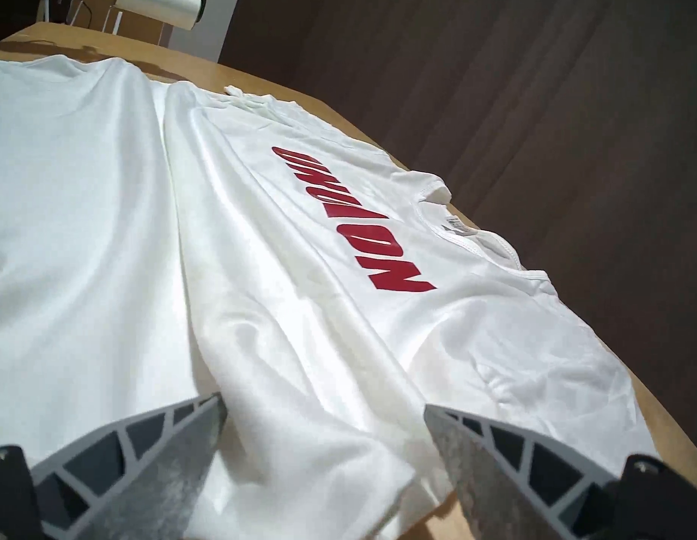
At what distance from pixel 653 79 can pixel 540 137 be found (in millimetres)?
330

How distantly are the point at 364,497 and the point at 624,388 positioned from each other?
259 mm

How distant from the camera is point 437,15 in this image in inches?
52.41

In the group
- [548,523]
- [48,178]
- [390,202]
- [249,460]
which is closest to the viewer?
[548,523]

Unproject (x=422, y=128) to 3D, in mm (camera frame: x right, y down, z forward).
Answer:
(276, -524, 1374)

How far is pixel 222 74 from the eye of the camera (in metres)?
0.598

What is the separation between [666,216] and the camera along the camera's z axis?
782 mm

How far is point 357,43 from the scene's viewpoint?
1.694 metres

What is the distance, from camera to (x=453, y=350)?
0.194 m

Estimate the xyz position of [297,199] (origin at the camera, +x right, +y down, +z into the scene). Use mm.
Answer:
(-39, -55, 283)

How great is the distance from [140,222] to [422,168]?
4.271 ft

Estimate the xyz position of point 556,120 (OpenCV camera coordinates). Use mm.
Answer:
(575, -416, 991)

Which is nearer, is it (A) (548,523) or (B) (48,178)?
(A) (548,523)

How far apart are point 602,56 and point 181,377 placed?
1.225 meters

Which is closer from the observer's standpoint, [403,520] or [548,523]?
[548,523]

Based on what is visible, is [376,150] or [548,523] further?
[376,150]

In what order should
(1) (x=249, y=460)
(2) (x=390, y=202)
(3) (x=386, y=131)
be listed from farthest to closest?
(3) (x=386, y=131) → (2) (x=390, y=202) → (1) (x=249, y=460)

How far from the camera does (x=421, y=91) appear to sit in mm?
1382

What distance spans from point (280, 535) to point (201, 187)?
0.174m

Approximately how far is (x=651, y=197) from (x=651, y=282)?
0.202 meters

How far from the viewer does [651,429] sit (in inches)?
10.12

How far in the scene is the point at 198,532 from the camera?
0.080 metres

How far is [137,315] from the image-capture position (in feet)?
0.413
